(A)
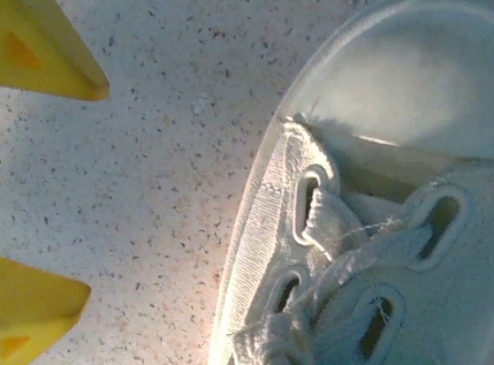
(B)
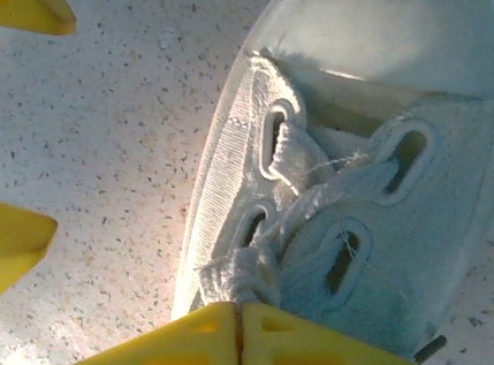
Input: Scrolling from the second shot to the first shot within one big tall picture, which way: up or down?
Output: up
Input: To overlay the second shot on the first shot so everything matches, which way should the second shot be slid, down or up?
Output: down
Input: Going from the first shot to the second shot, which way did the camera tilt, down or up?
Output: down
